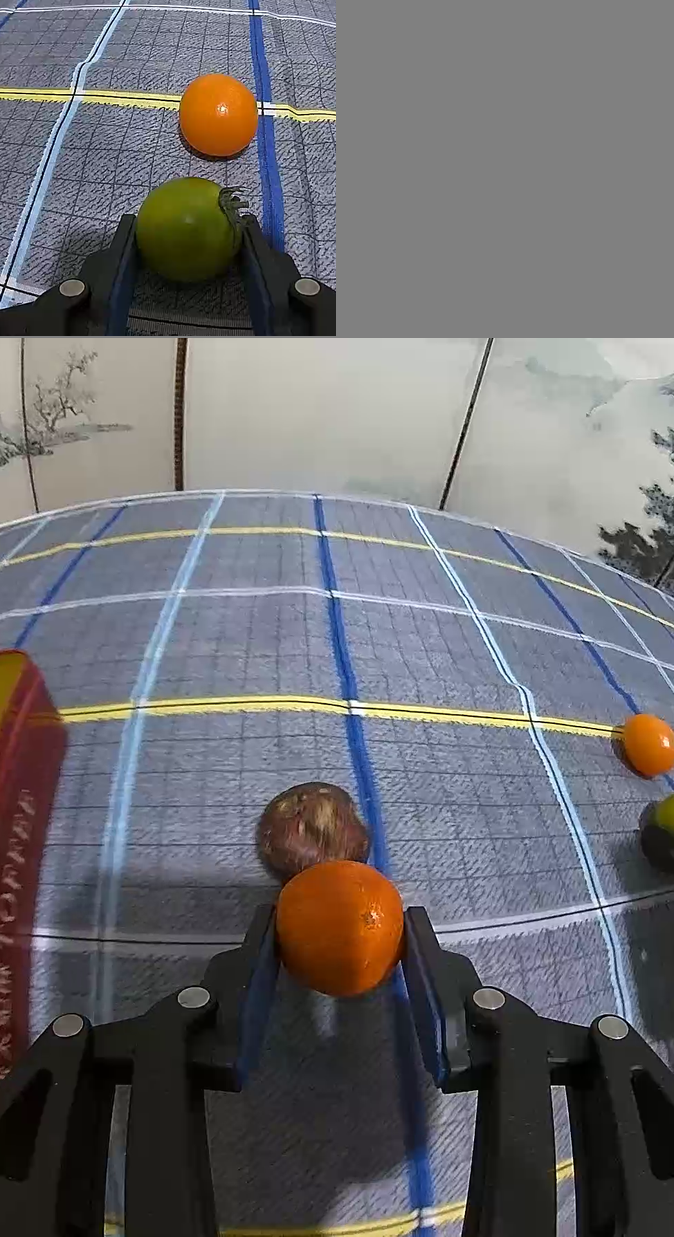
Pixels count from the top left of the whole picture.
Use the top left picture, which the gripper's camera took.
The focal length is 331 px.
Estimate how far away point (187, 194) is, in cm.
10.2
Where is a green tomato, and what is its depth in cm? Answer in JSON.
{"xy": [187, 230], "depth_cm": 9.6}
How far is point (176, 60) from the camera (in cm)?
19.7
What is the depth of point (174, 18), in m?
0.23
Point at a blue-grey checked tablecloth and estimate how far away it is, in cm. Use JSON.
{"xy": [136, 34], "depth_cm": 21.7}
